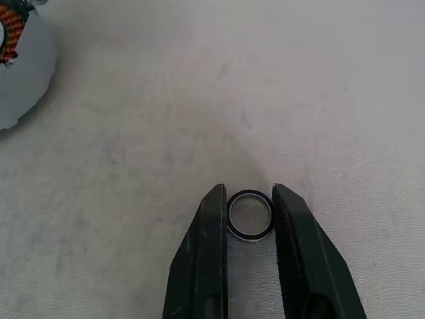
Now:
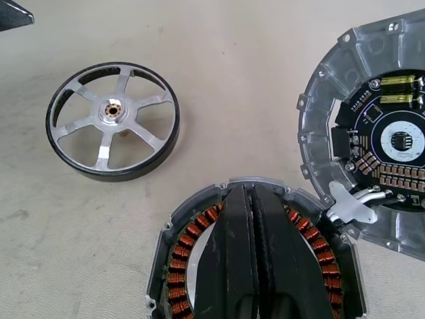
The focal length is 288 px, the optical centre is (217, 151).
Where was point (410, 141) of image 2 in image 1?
out of view
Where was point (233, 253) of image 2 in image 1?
on the gripper
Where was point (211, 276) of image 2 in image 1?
on the gripper
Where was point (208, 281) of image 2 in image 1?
on the gripper
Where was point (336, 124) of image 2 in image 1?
out of view
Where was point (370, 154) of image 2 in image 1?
out of view
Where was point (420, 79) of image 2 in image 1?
out of view
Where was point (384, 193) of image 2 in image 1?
out of view
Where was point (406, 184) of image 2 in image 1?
out of view
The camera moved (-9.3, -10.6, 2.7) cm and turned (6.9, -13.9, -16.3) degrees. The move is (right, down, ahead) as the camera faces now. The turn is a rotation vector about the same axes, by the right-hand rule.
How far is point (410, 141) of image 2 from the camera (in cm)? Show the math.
Match in image 1: out of view, so can't triangulate
Depth by eye ≈ 10.5 cm
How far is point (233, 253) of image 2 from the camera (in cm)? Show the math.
Match in image 1: it moves with the camera, so can't triangulate
Depth by eye ≈ 6.5 cm
